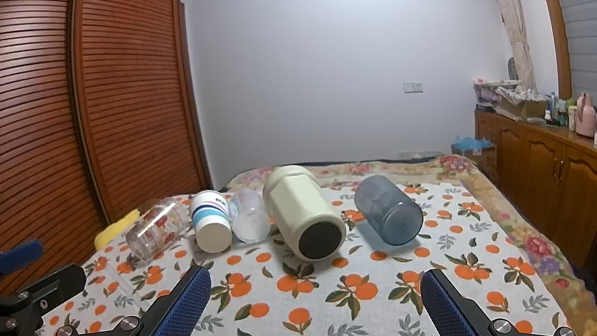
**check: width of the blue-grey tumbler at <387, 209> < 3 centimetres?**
no

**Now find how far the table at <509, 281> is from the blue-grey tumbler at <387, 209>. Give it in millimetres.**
175 millimetres

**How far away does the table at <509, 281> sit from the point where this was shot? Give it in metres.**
0.224 metres

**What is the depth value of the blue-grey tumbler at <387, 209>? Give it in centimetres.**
31.5 centimetres

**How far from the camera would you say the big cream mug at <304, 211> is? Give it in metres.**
0.298 metres

